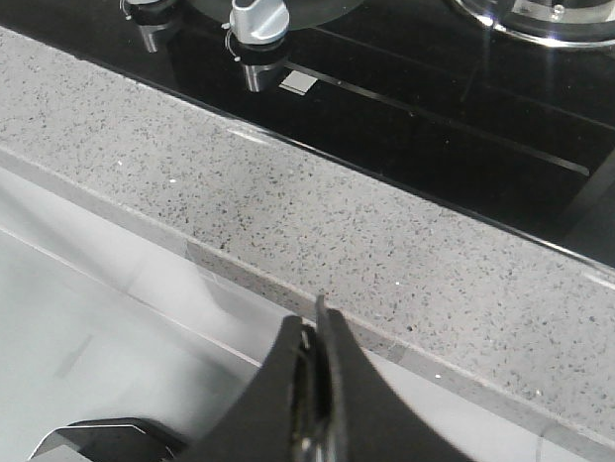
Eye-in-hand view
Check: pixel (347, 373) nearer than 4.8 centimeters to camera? No
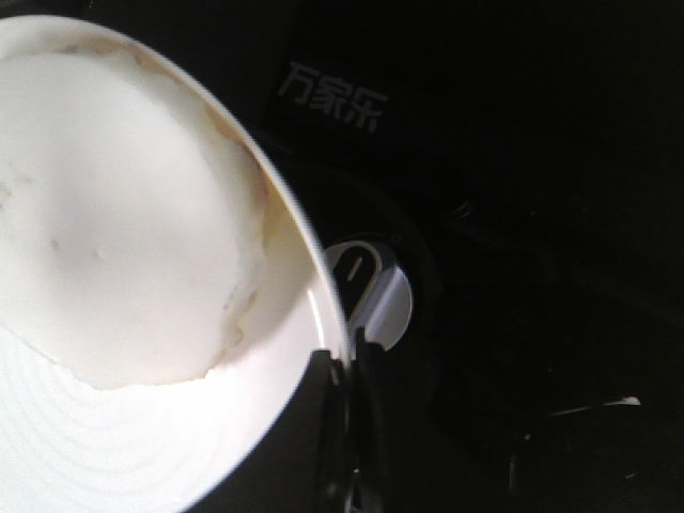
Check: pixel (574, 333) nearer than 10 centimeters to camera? No
